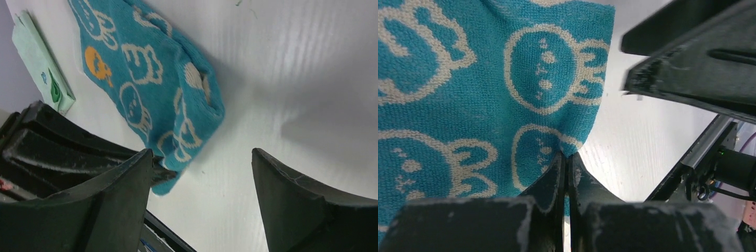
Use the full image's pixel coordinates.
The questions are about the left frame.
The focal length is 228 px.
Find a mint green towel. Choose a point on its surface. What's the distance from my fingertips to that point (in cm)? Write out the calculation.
Where the fingertips would meet: at (201, 152), depth ≈ 15.0 cm
Mint green towel: at (38, 52), depth ≈ 42.0 cm
Forward = object depth - fingertip depth = 42.0 - 15.0 = 27.0 cm
Right of the fingertips ≈ -30.8 cm
Down from the fingertips ≈ -15.5 cm
Straight-line distance = √(forward² + right² + down²) = √(27.0² + (-30.8)² + (-15.5)²) = 43.8 cm
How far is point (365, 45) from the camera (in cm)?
10.7
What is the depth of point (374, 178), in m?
0.126
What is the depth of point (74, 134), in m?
0.180
